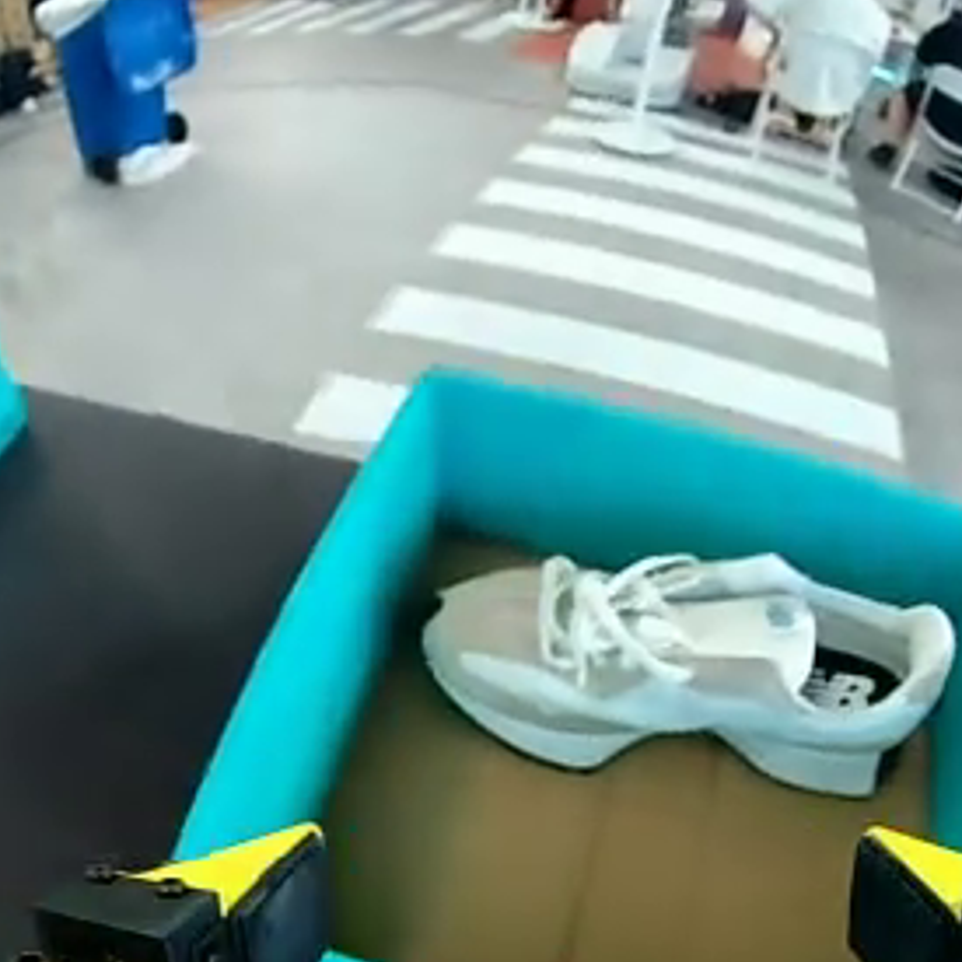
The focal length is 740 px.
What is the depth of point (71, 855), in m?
0.324
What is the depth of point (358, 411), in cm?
167.2
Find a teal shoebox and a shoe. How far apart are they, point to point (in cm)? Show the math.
Teal shoebox: at (603, 484), depth ≈ 42.8 cm
Shoe: at (564, 659), depth ≈ 35.6 cm
Difference in the image plane ≈ 9.6 cm
Depth difference = 42.8 − 35.6 = 7.2 cm
Total distance = √(difference in the image plane² + depth difference²) = √(9.6² + 7.2²) = 12.0 cm
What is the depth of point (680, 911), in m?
0.366
